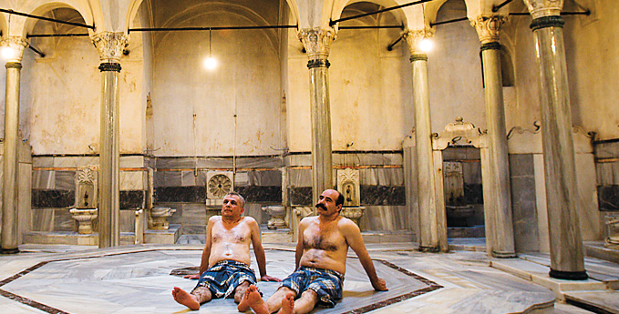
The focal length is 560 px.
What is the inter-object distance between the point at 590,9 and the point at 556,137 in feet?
17.1

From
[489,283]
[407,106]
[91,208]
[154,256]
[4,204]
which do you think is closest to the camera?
[489,283]

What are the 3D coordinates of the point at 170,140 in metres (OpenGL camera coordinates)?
(-3.96, 0.45, -15.33)

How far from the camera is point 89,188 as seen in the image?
43.6 feet

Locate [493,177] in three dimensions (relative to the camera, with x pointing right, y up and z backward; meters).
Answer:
(3.30, -0.32, -11.37)

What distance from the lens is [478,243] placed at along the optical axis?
520 inches

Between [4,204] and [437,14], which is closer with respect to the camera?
[4,204]

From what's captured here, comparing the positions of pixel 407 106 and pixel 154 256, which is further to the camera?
pixel 407 106

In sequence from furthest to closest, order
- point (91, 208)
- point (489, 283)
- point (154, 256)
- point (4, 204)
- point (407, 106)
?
point (407, 106)
point (91, 208)
point (4, 204)
point (154, 256)
point (489, 283)

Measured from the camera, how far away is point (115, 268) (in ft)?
23.6

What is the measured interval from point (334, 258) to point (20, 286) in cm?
340

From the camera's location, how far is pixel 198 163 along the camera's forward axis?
1516cm

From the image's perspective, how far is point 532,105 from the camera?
48.0 feet

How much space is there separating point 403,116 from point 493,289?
915 cm

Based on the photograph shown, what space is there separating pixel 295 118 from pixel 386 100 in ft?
8.13

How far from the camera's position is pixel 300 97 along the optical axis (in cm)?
1461

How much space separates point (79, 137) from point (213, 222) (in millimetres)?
9662

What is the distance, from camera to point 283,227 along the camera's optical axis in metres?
13.6

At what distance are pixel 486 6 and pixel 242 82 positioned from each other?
6748 mm

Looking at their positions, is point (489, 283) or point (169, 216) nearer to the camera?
point (489, 283)

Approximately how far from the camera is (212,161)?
15233 millimetres

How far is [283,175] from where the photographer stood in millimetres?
15097

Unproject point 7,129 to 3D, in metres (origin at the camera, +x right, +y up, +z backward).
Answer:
(-6.40, 0.54, -10.85)
